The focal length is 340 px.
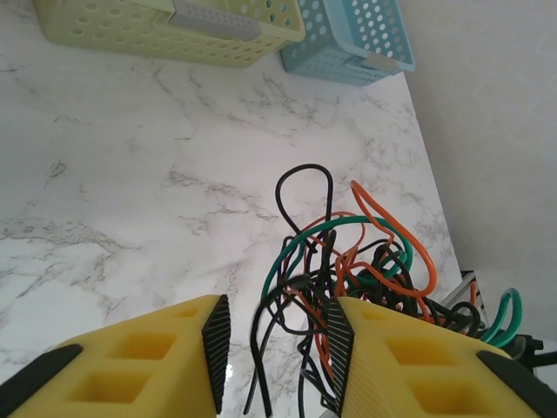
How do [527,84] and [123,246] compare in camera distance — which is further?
[527,84]

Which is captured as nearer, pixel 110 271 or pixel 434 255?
pixel 110 271

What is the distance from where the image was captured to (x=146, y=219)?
0.872ft

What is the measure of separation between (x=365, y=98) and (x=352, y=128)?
85 mm

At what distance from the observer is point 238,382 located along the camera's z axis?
29.0cm

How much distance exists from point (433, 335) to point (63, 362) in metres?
0.072

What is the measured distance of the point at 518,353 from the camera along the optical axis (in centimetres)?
37.6

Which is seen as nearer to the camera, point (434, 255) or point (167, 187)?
point (167, 187)

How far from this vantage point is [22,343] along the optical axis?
0.199 m

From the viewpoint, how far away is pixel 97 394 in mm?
61

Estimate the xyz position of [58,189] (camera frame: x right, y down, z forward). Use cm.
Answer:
(-14.8, -1.3, 22.8)

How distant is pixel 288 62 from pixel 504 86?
465 mm

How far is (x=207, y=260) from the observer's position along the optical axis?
0.294 metres

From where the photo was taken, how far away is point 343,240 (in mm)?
429

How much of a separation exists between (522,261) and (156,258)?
69.1 centimetres

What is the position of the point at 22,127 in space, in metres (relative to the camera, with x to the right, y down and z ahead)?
(-0.168, -0.053, 0.221)

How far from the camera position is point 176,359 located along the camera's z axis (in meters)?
0.062

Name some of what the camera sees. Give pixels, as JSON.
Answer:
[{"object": "cables", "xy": [348, 261]}]
